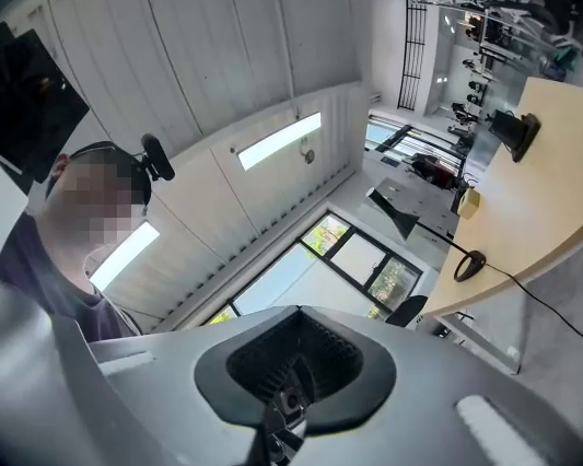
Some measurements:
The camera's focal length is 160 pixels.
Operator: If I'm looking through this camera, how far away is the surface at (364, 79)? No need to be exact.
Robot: The surface at (364, 79) sits about 1.9 meters away.
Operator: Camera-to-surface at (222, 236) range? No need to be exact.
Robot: Approximately 2.3 meters.
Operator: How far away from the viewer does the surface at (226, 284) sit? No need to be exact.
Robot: The surface at (226, 284) sits about 2.6 meters away.
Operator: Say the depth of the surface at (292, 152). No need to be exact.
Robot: Around 2.3 meters.
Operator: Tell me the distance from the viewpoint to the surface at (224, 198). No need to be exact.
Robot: Close to 2.0 meters.
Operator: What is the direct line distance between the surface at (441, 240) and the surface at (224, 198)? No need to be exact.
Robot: Close to 3.0 meters.
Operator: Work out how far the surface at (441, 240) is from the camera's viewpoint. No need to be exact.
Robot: That's 1.9 meters.
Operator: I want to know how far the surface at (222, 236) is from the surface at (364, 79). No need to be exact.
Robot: Looks like 3.4 meters.
